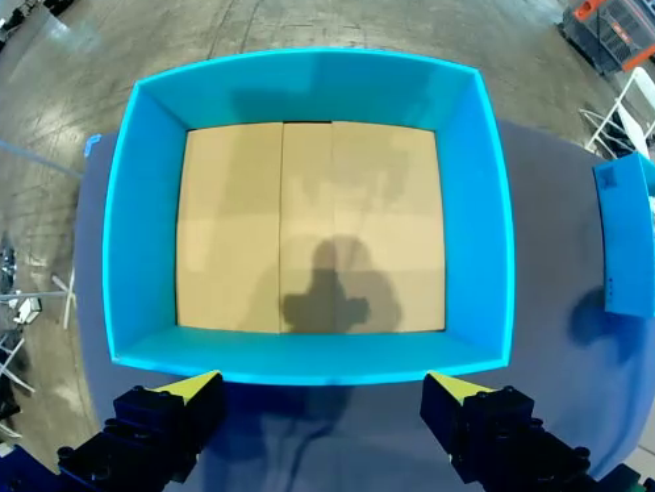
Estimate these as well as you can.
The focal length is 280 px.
(1) What is the direct line distance between the spot at [271, 349] and the bare cardboard floor at [308, 225] in mm? Digits only.
Solution: 155
(2) From the camera's point of view, is the bare cardboard floor at [308, 225] more than 200 mm away? True or false?
Solution: True
(3) Say whether the spot at [271, 349] sits closer to the lens than the spot at [176, 174] does. True or false?
Solution: True
(4) The spot at [201, 263] and the spot at [251, 37]: which of them is farther from the lens?
Solution: spot at [251, 37]
(5) What's the camera depth reading for the spot at [255, 215] in mm? Digits only.
Solution: 341
(6) Any idea how far the spot at [201, 263] is from the spot at [482, 140] in mm? Digits only.
Solution: 357
